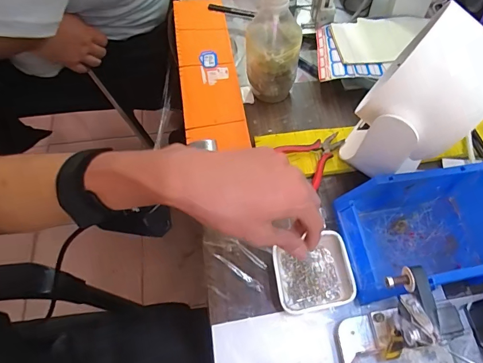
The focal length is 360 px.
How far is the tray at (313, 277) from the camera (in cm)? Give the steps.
Endpoints: (276, 283), (350, 264)
True size ≈ 8.5 cm
Size in the image = √((350 − 276)² + (283 − 264)²) = 76 px
Distance from the camera = focal length × true size ÷ size in the image = 360 × 8.5 ÷ 76 = 40.3 cm
